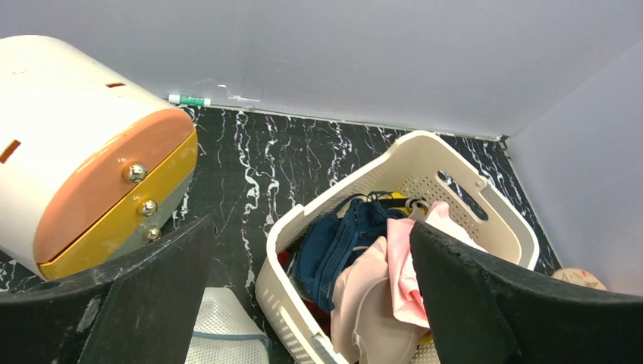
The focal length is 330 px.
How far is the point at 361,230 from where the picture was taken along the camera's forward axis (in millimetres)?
537

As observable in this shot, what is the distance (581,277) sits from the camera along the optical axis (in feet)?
2.24

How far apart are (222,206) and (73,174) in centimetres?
29.9

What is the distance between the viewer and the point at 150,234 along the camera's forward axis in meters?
0.46

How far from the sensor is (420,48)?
65.8cm

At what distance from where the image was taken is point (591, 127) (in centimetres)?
75.8

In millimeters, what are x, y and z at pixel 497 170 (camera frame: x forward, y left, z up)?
(859, -478, 39)

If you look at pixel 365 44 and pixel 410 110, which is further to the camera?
pixel 410 110

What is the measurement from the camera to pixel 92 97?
1.037 feet

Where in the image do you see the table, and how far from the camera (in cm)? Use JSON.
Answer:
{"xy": [231, 182], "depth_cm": 60.0}

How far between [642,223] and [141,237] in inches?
36.35

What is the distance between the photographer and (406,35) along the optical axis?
62.9 cm

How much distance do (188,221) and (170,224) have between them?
0.088 feet

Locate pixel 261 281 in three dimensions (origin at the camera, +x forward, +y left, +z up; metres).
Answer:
(0.432, 0.071, -0.127)

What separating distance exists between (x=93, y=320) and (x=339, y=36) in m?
0.63

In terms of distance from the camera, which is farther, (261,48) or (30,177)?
(261,48)

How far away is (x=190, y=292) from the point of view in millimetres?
119

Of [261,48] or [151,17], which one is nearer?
[151,17]
